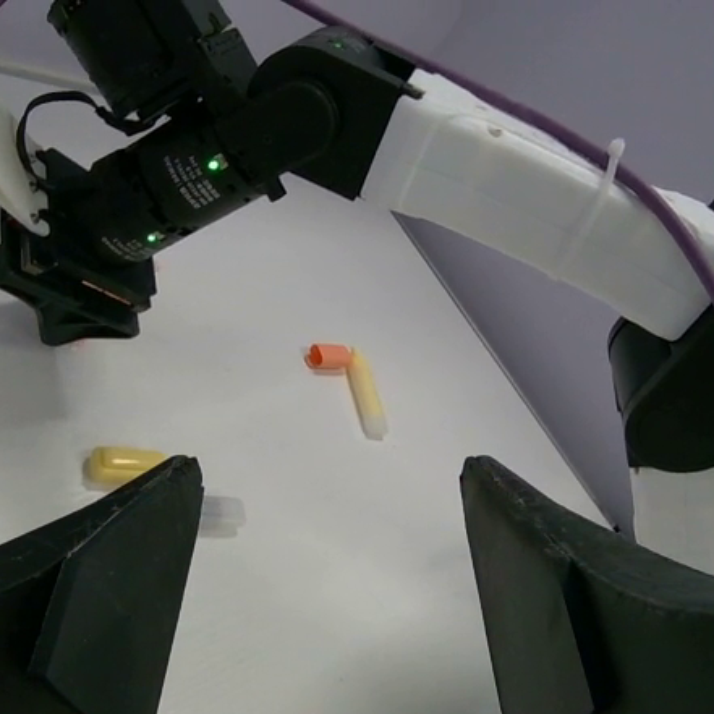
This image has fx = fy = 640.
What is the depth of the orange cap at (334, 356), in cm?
64.0
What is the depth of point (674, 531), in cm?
41.9
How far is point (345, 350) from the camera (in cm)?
62.0
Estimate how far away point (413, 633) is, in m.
0.486
